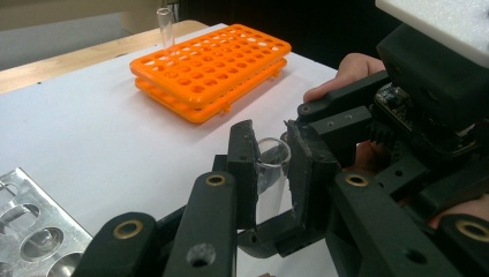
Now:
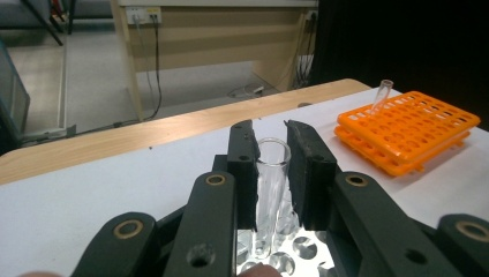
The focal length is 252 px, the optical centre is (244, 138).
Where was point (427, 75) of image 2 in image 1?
[283, 12]
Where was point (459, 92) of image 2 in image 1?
[309, 26]
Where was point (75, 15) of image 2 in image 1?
out of view
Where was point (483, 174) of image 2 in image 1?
[294, 101]
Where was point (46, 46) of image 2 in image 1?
out of view
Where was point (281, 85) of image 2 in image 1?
hidden
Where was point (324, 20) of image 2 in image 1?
out of view
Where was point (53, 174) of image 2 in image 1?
out of view
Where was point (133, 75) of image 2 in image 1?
out of view
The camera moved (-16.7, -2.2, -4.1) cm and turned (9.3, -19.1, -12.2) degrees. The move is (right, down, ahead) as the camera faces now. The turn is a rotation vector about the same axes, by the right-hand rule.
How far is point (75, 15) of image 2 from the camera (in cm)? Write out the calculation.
Same point in image 1: out of view, so can't triangulate
Estimated depth ≈ 321.7 cm
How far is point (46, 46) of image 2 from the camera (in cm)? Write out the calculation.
Same point in image 1: out of view, so can't triangulate
Estimated depth ≈ 266.1 cm
